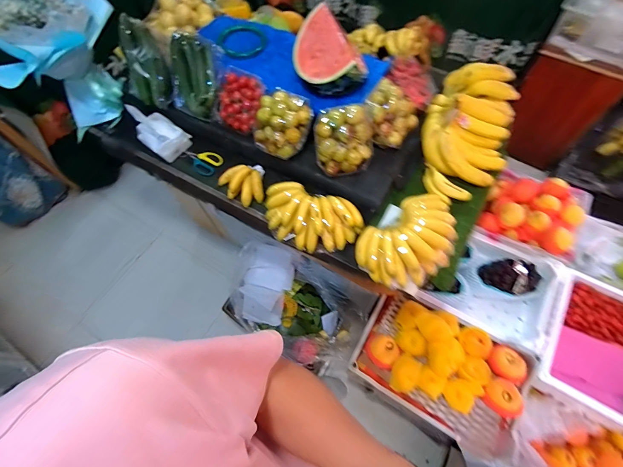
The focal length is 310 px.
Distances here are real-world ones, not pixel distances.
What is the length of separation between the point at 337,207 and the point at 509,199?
0.87 metres

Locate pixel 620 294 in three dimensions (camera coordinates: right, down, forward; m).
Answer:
(1.066, 0.211, 1.059)

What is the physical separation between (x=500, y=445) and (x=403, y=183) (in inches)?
31.75

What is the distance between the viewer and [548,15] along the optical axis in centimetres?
150.5

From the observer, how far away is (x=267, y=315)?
130.1 cm

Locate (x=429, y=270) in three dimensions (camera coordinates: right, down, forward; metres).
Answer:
(0.271, 0.085, 0.704)

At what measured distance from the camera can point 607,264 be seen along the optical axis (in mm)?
1279

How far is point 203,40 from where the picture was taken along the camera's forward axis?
2.699 feet

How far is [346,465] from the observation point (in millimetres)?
371

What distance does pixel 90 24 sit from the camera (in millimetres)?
865

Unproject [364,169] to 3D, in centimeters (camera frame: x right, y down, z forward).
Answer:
(13.7, -16.6, 79.3)

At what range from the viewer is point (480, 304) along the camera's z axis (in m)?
1.14

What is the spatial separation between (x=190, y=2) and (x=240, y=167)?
2.007 ft

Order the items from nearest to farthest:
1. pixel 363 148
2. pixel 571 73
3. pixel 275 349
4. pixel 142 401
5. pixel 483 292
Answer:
pixel 142 401 → pixel 275 349 → pixel 363 148 → pixel 483 292 → pixel 571 73

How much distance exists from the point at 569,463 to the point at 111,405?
1395 mm

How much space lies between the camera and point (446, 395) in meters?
0.96

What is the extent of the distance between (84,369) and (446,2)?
2.32 m

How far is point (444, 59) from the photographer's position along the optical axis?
1.86 m

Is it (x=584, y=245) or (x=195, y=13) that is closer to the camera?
(x=195, y=13)

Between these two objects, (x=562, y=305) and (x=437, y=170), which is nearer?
(x=437, y=170)

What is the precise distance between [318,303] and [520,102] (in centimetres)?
161.1

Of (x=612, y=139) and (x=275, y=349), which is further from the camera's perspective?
(x=612, y=139)

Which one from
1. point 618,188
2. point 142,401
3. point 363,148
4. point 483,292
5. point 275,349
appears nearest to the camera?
point 142,401
